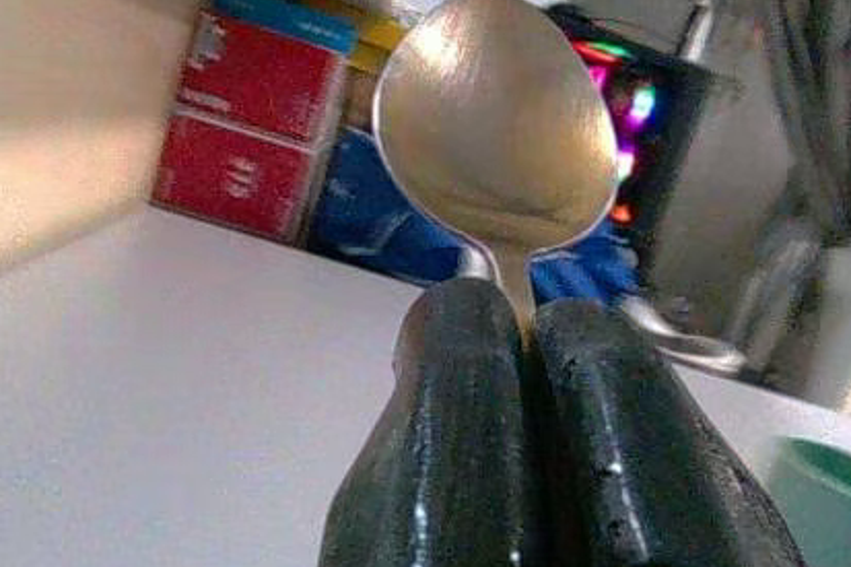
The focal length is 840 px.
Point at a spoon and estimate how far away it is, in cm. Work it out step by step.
Location: (495, 135)
Edge pixels: (405, 36), (596, 224)
Span in pixels = sqrt((596 - 405)**2 + (224 - 36)**2) = 268 px
Actual span ~ 4.3 cm
Distance from the camera = focal length * actual span / span in pixels = 840 * 4.3 / 268 = 13.5 cm
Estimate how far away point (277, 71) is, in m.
0.87
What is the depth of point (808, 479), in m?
0.40
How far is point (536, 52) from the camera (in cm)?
13.7
